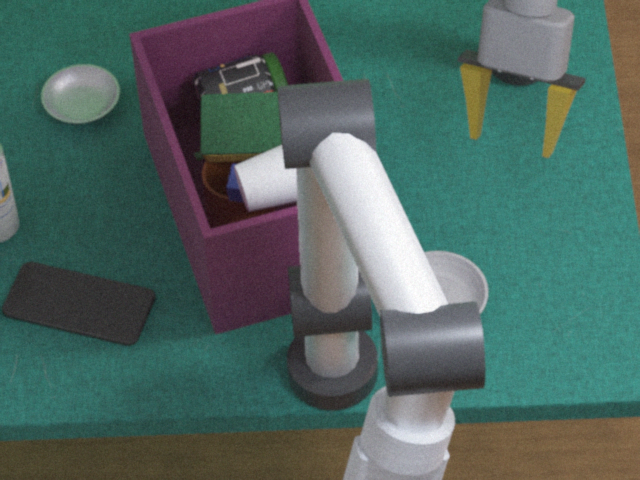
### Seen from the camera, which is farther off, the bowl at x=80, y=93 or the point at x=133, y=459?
The point at x=133, y=459

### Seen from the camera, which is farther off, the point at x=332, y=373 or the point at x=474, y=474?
The point at x=474, y=474

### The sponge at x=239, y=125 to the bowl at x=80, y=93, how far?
0.29 m

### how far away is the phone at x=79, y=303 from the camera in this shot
2.26 m

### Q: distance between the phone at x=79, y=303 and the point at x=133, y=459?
0.71 m

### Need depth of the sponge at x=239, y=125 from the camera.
2.24 m

